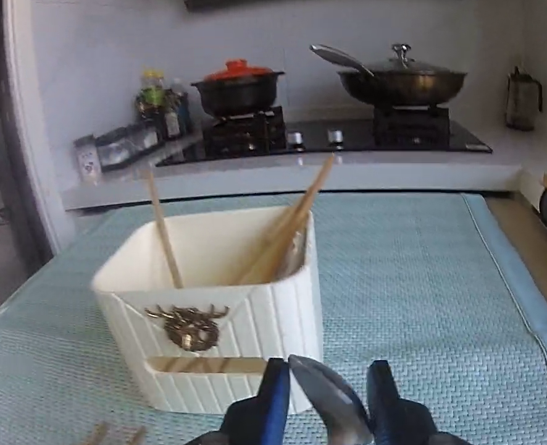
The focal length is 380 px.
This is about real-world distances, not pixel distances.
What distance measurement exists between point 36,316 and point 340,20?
3.694 ft

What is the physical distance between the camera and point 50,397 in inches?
12.42

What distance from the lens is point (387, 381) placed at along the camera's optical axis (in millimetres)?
100

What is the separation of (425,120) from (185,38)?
86.8 cm

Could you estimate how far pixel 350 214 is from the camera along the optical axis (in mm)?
609

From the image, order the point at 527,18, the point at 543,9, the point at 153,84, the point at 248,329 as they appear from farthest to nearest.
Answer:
the point at 153,84 > the point at 527,18 > the point at 543,9 > the point at 248,329

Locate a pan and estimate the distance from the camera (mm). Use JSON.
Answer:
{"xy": [400, 82], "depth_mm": 759}

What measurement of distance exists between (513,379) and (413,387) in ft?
0.297

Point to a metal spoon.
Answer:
(336, 406)

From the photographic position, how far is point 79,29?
2.851 feet

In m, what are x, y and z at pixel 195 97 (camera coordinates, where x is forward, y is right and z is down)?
(1.276, -0.283, -0.443)

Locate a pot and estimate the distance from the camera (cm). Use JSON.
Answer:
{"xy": [240, 88], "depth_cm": 91.2}

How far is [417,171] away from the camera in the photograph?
2.124 feet

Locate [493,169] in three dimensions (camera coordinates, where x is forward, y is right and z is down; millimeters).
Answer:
(606, 396, -107)

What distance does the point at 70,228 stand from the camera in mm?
889

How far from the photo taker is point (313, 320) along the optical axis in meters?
0.256

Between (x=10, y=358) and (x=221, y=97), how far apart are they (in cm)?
75.9

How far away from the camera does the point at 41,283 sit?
0.552 metres

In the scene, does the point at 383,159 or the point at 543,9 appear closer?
the point at 383,159

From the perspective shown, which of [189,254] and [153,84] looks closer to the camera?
[189,254]

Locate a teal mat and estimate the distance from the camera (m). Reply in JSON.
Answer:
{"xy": [425, 274], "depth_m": 0.428}

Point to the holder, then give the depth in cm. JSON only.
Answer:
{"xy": [209, 311], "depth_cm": 23.4}
